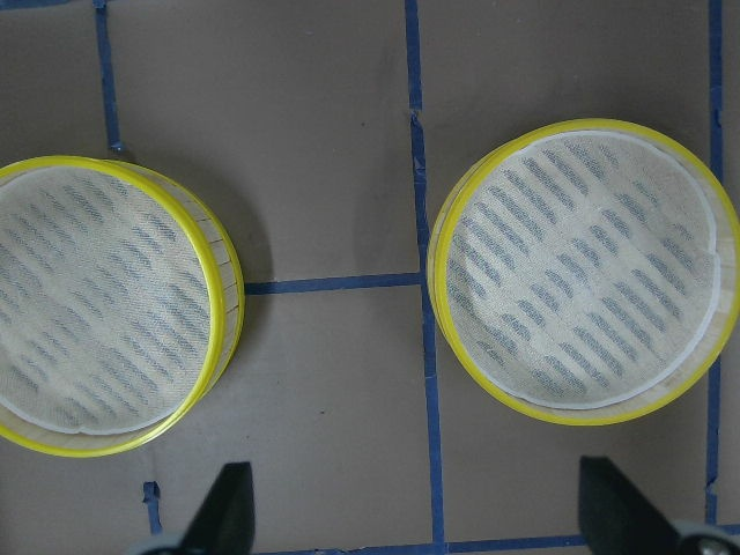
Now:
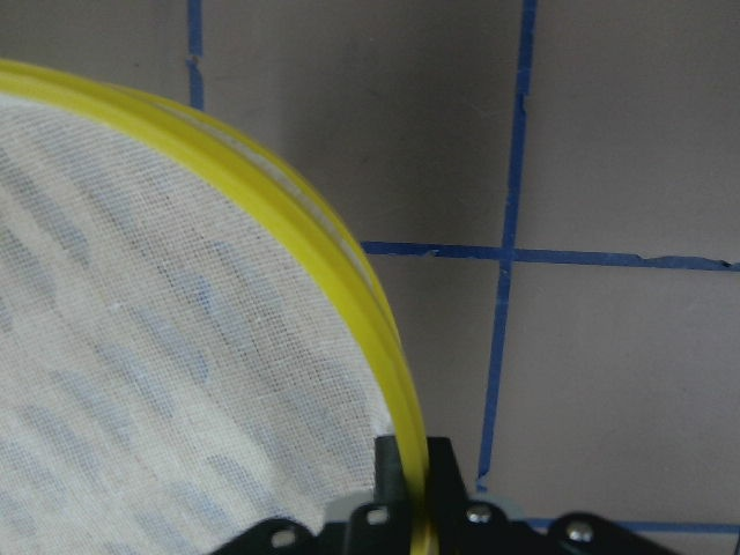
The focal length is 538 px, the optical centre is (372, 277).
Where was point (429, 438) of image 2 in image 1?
on the gripper
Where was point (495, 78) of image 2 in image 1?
[690, 97]
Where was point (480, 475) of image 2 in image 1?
[710, 482]
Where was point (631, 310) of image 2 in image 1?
out of view
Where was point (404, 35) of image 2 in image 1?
[604, 69]
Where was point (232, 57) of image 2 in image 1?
[450, 107]
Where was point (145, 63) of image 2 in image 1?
[370, 121]
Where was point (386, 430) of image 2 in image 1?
moved
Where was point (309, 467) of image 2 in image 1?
out of view
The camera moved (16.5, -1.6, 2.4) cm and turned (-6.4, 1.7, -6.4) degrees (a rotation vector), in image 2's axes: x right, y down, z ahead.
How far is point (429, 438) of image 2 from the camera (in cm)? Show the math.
Same point in image 1: it moves with the camera, so can't triangulate
Depth by eye ≈ 15.8 cm
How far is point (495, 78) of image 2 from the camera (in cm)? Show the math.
Same point in image 1: (690, 97)
Lens distortion: small
With the camera's turn undone = (690, 97) rotated by (6.4, -1.7, 6.4) degrees = (703, 69)
Disparity in x = 703 - 495 = 208 px
Pixels from centre = 703 - 372 = 331 px
Depth = (focal length * move right - pixels from centre * move ahead) / disparity = (538 * 16.5 - 331 * 2.4) / 208 = (8877 - 794.4) / 208 = 8082.6 / 208 = 38.9 cm
